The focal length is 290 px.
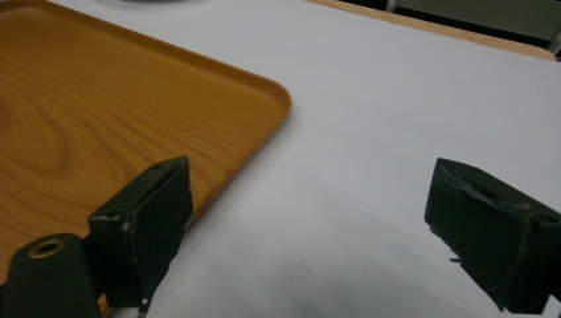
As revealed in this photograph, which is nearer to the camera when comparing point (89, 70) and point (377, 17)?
point (89, 70)

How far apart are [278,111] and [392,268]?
0.138m

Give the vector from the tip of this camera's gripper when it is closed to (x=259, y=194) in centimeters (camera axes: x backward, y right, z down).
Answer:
(-6.7, -2.1, 1.5)

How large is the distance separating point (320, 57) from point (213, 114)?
14.1 cm

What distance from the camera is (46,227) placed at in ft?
0.509

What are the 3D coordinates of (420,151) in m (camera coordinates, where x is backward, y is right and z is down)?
(-0.213, 0.104, -0.005)

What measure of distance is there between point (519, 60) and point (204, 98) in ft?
1.123

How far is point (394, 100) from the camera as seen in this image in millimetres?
257

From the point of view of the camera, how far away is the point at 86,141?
0.201m

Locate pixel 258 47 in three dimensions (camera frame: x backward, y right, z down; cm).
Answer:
(-31.2, -2.3, -12.1)

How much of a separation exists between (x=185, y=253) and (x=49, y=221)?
79 millimetres

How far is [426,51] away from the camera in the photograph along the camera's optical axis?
0.322 metres

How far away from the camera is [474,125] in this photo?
9.38 inches

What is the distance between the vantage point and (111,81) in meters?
0.251

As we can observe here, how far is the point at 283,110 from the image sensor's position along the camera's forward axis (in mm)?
228

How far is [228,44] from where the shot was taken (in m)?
0.313

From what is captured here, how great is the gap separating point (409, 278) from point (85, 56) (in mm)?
329

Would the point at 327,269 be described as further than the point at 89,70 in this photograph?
No

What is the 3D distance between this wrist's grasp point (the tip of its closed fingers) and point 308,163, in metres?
0.088

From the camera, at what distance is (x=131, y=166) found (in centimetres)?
18.7

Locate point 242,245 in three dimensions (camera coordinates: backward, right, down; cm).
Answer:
(-15.6, -2.0, 4.7)

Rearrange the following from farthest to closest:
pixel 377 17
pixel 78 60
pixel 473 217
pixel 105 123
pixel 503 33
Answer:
pixel 503 33 > pixel 377 17 > pixel 78 60 > pixel 105 123 > pixel 473 217

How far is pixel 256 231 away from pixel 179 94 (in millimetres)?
142

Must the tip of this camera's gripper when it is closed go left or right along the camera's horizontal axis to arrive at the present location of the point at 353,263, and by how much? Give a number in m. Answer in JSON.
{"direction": "right", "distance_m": 0.030}

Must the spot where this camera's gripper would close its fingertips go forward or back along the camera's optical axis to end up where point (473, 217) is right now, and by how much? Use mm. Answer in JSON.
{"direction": "back", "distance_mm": 38}

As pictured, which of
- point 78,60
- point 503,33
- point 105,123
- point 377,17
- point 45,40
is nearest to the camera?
point 105,123

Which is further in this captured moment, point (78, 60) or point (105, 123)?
point (78, 60)
